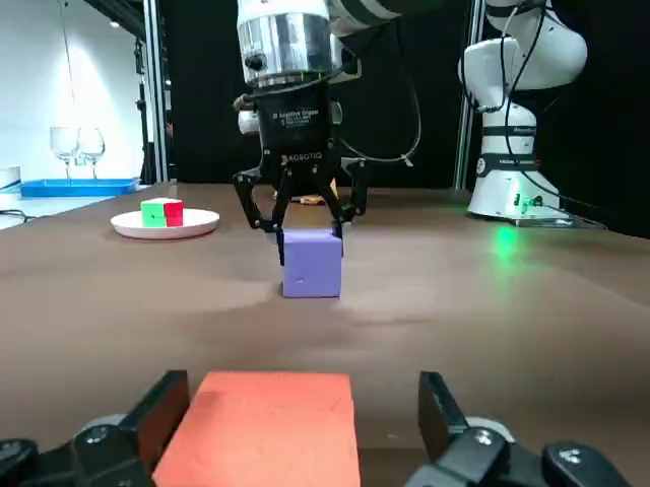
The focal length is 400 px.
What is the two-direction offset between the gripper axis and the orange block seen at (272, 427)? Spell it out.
Ten millimetres to the left and eight millimetres down.
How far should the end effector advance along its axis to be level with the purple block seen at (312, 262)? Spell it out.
Two hundred forty-nine millimetres.
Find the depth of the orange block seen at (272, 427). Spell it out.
One hundred thirty-five millimetres.
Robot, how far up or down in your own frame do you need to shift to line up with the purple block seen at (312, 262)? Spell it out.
Six millimetres up.
